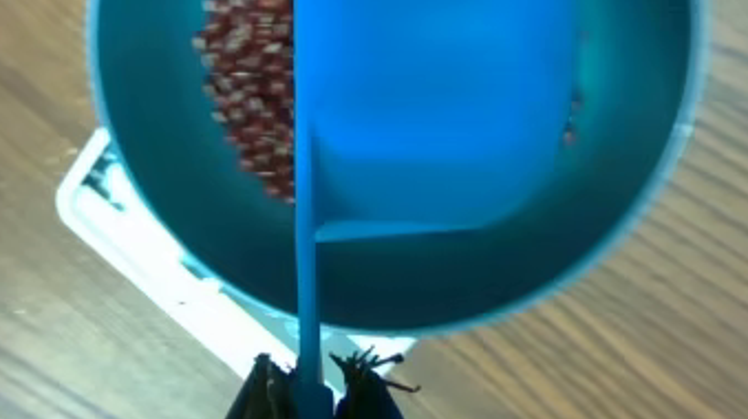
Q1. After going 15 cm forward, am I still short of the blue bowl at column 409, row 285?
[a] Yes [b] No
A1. b

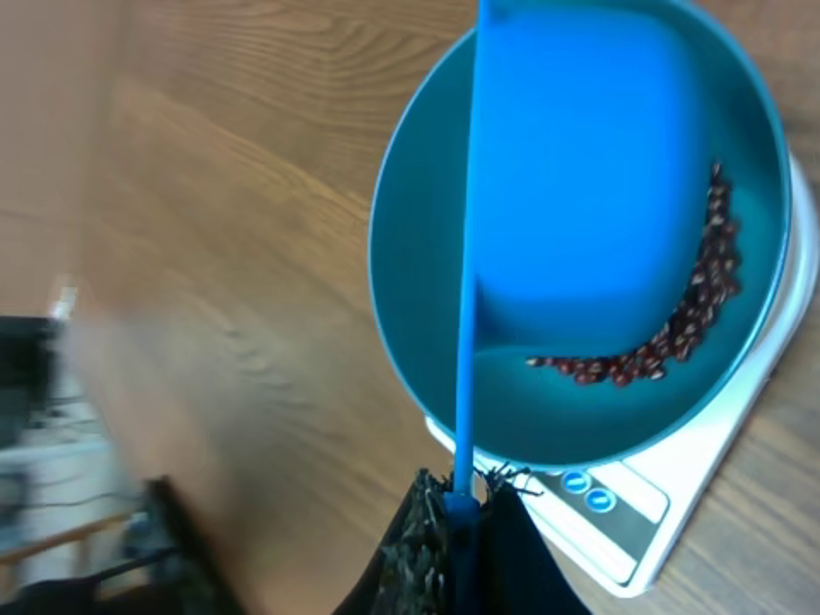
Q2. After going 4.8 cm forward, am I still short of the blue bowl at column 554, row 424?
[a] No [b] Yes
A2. b

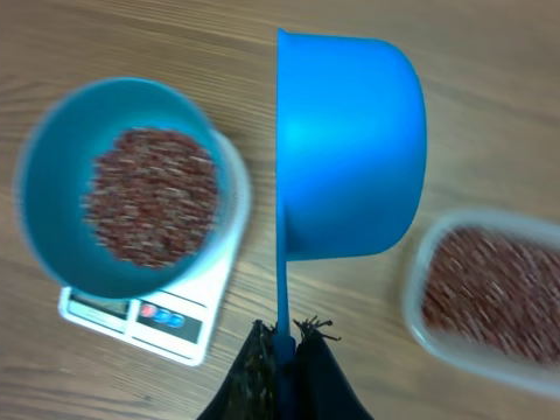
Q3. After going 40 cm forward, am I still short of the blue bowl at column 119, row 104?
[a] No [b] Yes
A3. a

